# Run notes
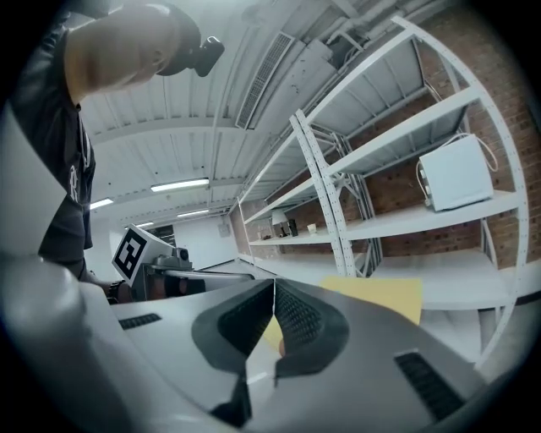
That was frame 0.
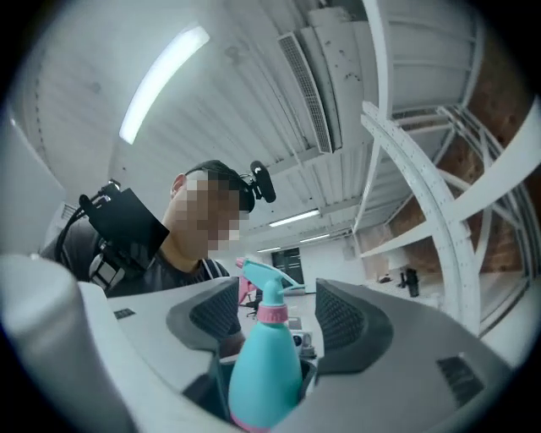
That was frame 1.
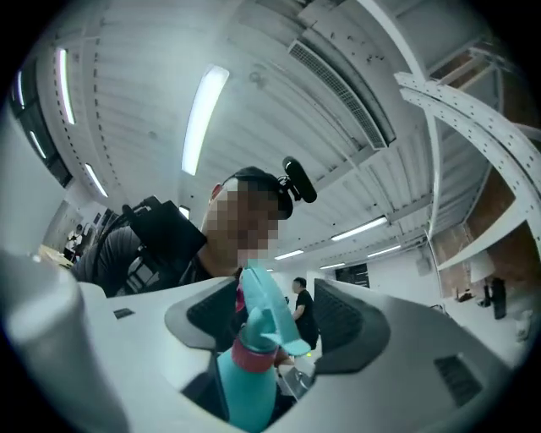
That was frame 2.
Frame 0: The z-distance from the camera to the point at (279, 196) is 2.5 m.
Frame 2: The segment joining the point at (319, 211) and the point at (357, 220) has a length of 1.1 m.
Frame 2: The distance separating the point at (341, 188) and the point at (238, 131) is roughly 1.8 m.
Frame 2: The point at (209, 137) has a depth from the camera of 1.4 m.
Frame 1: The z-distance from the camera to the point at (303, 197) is 2.9 m.
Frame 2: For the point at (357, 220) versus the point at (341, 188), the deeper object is the point at (357, 220).
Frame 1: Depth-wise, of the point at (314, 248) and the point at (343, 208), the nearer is the point at (343, 208).
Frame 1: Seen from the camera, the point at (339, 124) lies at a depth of 1.1 m.
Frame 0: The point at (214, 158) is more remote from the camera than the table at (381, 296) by 2.1 m.
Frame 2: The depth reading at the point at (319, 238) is 3.8 m.
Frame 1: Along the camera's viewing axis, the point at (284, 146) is 1.7 m out.
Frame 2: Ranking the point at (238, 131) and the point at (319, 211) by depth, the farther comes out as the point at (319, 211).
